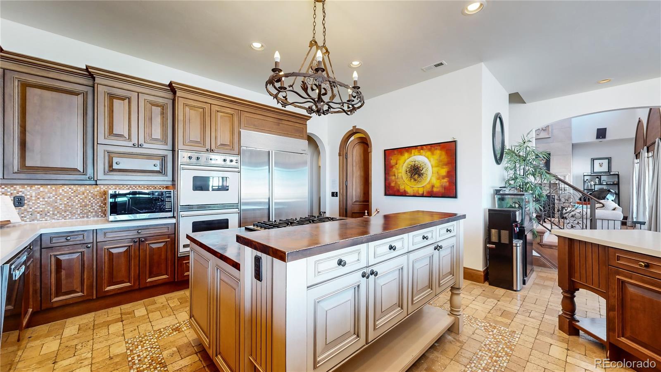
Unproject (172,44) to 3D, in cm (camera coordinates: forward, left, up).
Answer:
(282, 184, 164)

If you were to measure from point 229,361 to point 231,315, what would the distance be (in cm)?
31

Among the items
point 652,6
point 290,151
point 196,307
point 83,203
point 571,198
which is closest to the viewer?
point 196,307

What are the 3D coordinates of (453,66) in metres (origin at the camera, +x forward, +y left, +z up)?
(3.34, -1.70, 1.65)

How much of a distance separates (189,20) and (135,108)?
123 centimetres

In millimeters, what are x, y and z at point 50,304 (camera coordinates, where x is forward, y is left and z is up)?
(2273, 2628, -1112)

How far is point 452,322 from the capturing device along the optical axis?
6.83 ft

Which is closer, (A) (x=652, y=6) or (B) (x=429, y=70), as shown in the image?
(A) (x=652, y=6)

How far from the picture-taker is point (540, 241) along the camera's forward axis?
13.4 feet

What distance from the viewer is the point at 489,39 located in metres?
2.71

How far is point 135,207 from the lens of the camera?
270 centimetres

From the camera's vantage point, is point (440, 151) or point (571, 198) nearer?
point (440, 151)

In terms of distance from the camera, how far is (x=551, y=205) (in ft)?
15.3

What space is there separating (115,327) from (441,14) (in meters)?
4.24

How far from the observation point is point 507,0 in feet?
6.98

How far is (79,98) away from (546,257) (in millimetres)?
6797

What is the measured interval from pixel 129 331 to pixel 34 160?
1922 millimetres

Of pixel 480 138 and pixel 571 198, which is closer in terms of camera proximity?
pixel 480 138

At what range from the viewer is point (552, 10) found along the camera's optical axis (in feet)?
7.37

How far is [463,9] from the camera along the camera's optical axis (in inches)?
88.0

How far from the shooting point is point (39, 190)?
2568 mm

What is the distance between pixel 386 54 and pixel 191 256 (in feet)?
10.0

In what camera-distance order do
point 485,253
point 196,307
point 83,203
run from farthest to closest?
point 485,253 → point 83,203 → point 196,307
